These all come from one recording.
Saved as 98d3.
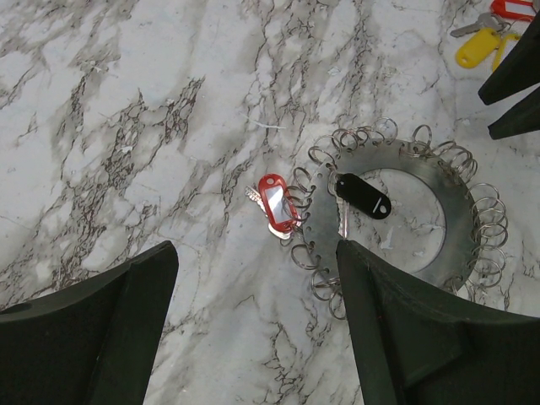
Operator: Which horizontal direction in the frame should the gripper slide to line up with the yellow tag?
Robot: Right
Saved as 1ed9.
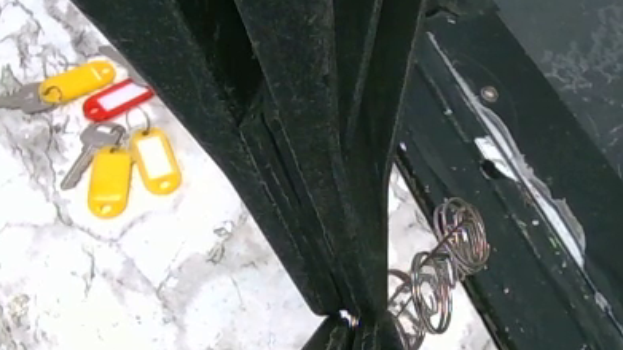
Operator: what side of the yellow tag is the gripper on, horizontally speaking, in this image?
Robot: Right
